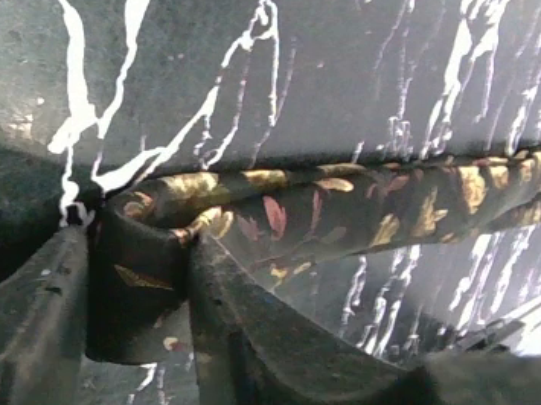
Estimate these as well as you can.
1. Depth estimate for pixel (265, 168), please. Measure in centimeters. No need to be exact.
I'd say 20 centimeters.
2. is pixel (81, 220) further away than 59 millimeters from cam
Yes
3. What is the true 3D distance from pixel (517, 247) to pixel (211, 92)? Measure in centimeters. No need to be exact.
The distance is about 42 centimeters.
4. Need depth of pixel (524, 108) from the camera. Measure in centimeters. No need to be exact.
It's 42 centimeters away.
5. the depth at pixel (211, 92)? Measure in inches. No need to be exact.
Its depth is about 7 inches.
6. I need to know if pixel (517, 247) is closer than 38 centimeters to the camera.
No
